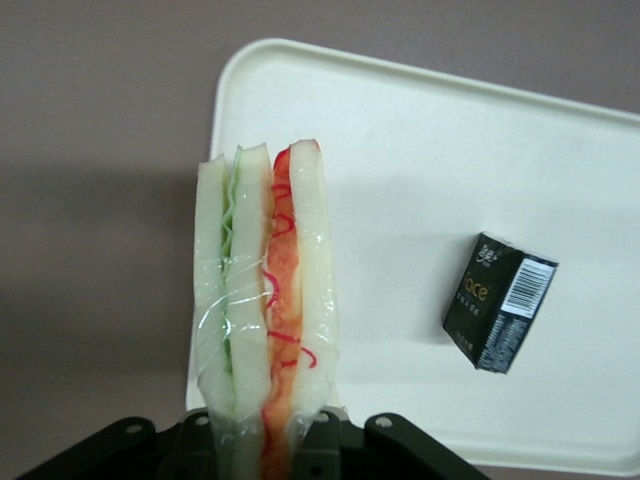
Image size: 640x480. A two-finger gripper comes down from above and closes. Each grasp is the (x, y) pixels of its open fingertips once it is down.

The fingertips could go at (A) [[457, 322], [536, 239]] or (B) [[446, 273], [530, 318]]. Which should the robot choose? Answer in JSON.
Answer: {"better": "B", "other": "finger_hits_object"}

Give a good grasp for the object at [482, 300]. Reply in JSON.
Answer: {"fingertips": [[452, 354], [508, 231]]}

